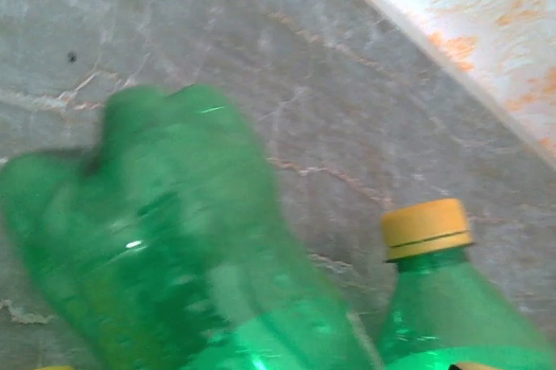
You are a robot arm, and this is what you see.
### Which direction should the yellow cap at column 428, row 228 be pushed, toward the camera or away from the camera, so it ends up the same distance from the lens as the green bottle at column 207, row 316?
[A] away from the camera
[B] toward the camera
B

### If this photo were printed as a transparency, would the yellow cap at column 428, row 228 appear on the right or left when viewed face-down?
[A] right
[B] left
B

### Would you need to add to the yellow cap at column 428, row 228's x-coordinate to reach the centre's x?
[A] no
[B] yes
A

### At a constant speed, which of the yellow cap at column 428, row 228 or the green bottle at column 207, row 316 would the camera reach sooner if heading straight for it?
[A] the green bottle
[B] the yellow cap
A

